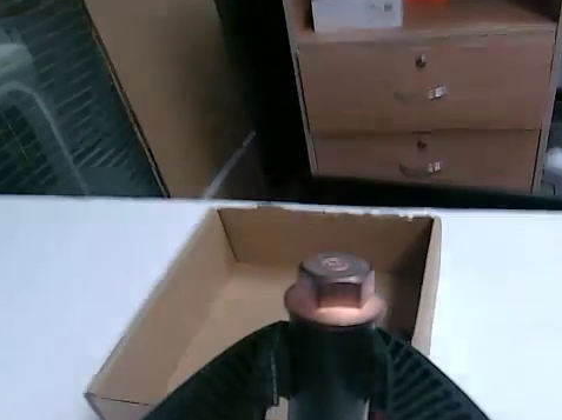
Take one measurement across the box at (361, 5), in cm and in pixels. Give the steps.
Physical size ~ 18.7 cm
Edge pixels: (311, 5), (402, 5)
Size in the image = 402 - 311 = 91 px
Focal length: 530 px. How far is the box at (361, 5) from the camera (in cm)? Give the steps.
Depth = focal length * physical size / size in the image = 530 * 18.7 / 91 = 108.9 cm
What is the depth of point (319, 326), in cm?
11.4
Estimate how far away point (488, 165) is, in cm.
119.6
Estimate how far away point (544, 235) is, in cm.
37.5
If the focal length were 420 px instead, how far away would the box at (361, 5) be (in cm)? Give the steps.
Depth = focal length * physical size / size in the image = 420 * 18.7 / 91 = 86.3 cm
